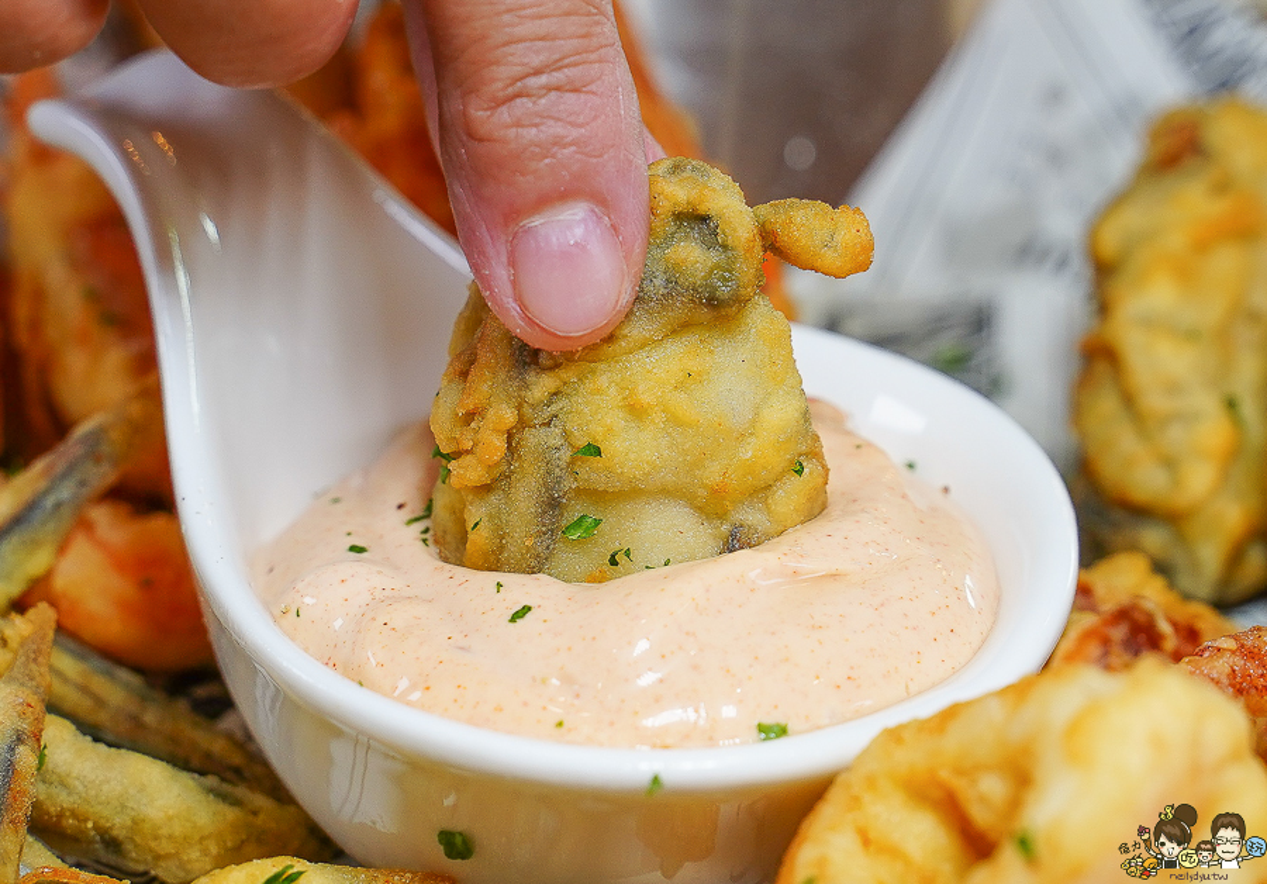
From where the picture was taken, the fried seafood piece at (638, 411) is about 7 in away.
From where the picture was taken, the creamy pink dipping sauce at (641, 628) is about 6 in away.
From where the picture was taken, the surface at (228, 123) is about 9 in away.
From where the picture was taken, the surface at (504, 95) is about 7 in away.
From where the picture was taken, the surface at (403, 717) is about 6 in away.
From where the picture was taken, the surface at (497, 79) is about 7 in away.
